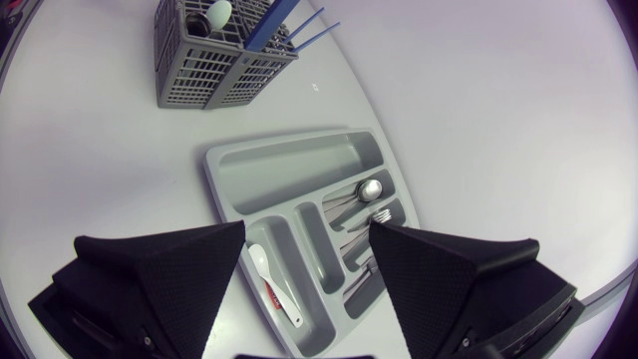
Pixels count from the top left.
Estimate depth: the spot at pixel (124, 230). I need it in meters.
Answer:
It's roughly 0.160 meters from the lens.
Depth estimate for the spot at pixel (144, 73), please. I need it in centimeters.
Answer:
22.2 centimeters or so.
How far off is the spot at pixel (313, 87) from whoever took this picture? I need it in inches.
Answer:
About 19.1 inches from the camera.
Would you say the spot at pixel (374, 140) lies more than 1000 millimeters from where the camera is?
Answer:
Nope.
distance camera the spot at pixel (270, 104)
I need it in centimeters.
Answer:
That's 36.9 centimeters.
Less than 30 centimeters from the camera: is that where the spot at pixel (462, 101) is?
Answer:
Nope.
